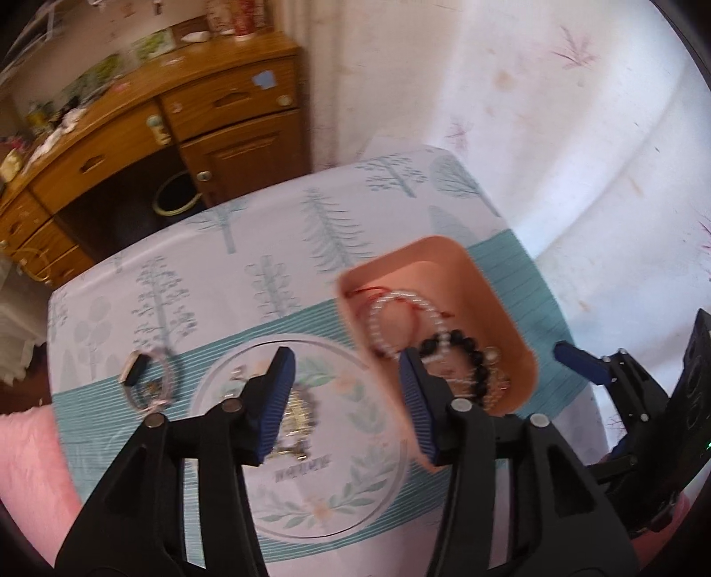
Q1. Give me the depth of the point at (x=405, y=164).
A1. Depth: 36.1 centimetres.

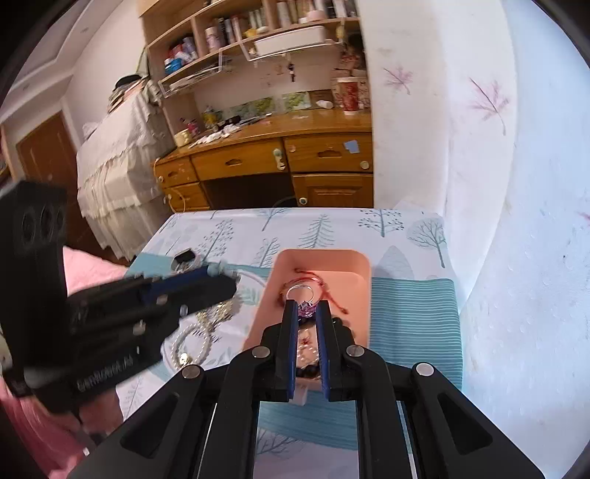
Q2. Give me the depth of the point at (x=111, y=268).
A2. Depth: 70.9 centimetres.

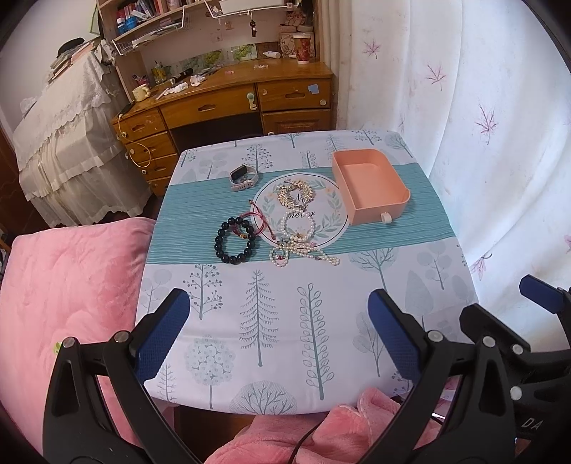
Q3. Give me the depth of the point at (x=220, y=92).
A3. Depth: 86.3 centimetres.

